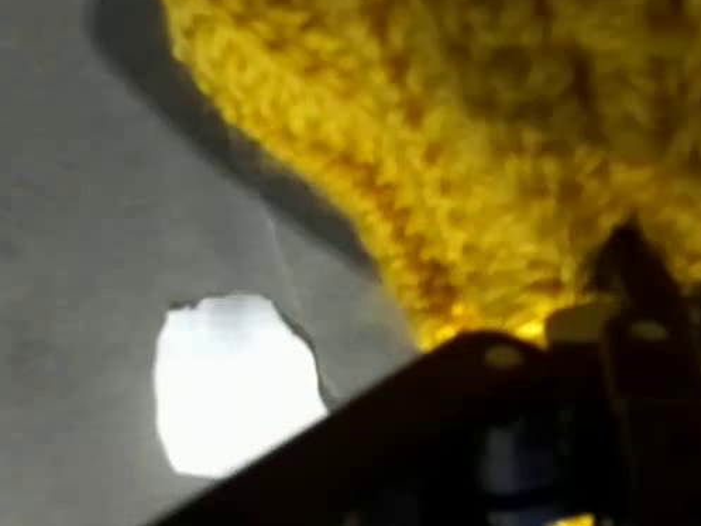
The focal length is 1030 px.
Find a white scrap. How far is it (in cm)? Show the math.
Pixel: (234, 387)
Opposite edges: (156, 406), (314, 354)
Span in pixels = √((314 − 156)² + (406 − 354)²) = 166 px
True span ≈ 3.5 cm
Distance = focal length × true span ÷ span in pixels = 1030 × 3.5 ÷ 166 = 21.7 cm
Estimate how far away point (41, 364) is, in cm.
20.3
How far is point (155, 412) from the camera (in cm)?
20.8
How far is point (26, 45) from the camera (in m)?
0.176
